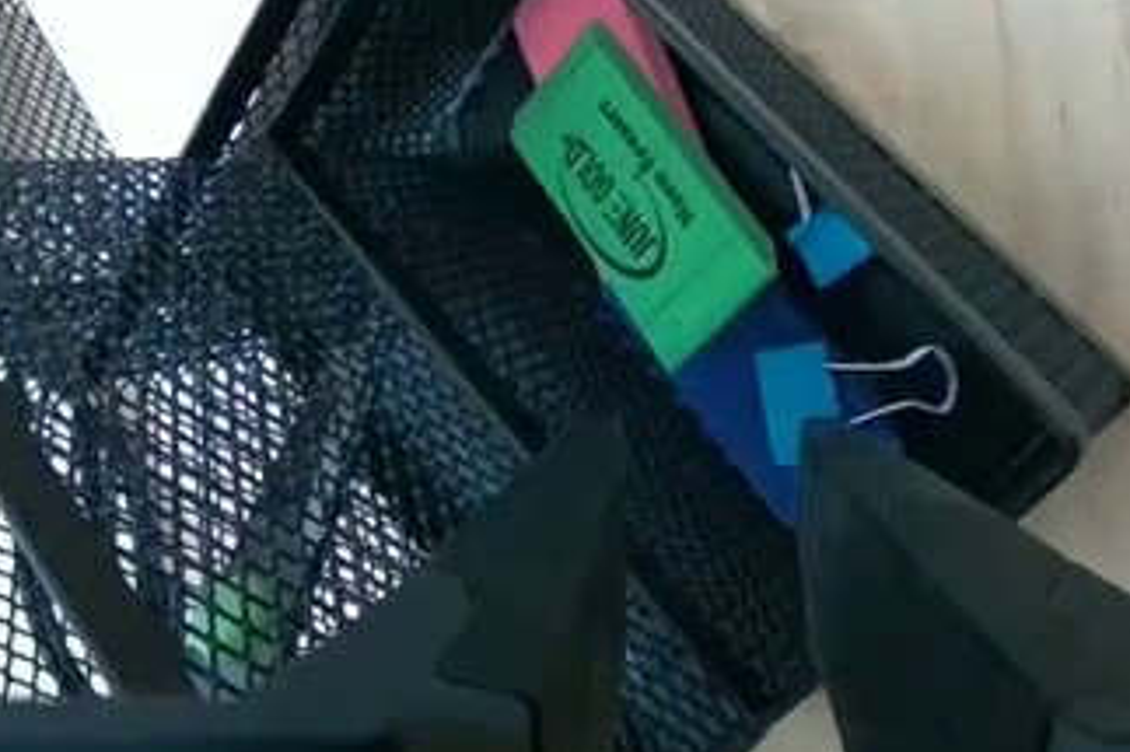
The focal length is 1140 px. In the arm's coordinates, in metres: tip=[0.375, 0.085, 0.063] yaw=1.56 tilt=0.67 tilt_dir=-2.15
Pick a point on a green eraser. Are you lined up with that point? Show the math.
Green eraser: pixel (634, 201)
Where the gripper would land if lowered vertically: (892, 407)
Error right in the image ≈ -0.025 m
Error up in the image ≈ 0.028 m
Image right, in the arm's axes = (cos(yaw), sin(yaw)) = (cos(1.56), sin(1.56)) = (0.011, 1.000)
Image up, in the arm's axes = (-sin(yaw), cos(yaw)) = (-1.000, 0.011)
Move = error right · image right + error up · image up = -0.025 · (0.011, 1.000) + 0.028 · (-1.000, 0.011) = (-0.028, -0.025) m
Goal = tip + move = (0.375, 0.085) + (-0.028, -0.025) = (0.347, 0.060) m
Distance to move = √((-0.028)² + (-0.025)²) = 0.038 m
Lined up (within 0.02 m)? 0.038 ≥ 0.02, so no
